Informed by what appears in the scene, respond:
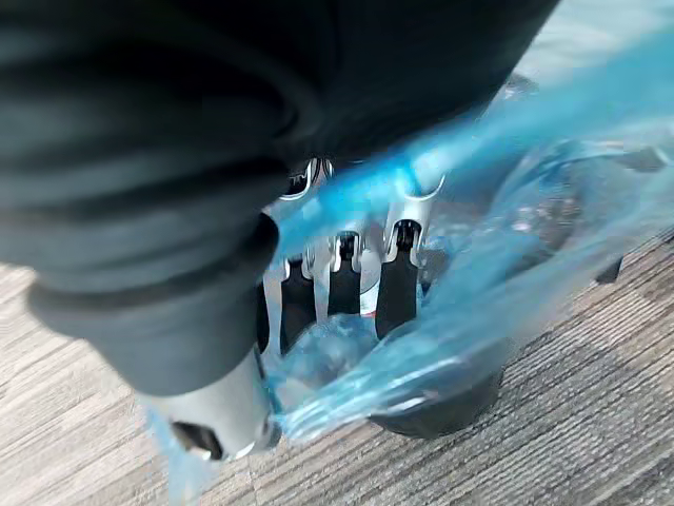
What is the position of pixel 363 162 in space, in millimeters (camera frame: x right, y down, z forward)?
(10, -28, 87)

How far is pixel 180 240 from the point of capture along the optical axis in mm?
54

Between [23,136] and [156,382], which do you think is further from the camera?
[156,382]

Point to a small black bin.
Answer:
(442, 405)

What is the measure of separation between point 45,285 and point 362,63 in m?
0.067

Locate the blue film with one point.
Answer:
[506,264]

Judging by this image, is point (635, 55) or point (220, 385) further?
point (635, 55)

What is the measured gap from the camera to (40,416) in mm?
478

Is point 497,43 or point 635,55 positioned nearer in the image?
point 497,43

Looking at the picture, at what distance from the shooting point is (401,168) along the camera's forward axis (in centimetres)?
9.1

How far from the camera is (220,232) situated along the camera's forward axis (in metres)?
0.057

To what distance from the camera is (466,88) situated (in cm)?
6.1

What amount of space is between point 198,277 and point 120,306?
0.59 inches

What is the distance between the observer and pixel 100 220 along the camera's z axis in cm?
5.0

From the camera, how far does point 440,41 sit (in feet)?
0.152

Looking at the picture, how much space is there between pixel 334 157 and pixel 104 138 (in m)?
0.038

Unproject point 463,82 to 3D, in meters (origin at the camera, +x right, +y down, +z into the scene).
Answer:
(0.025, -0.033, 0.058)

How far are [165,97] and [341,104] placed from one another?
0.026 metres

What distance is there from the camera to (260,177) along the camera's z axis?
2.41 inches
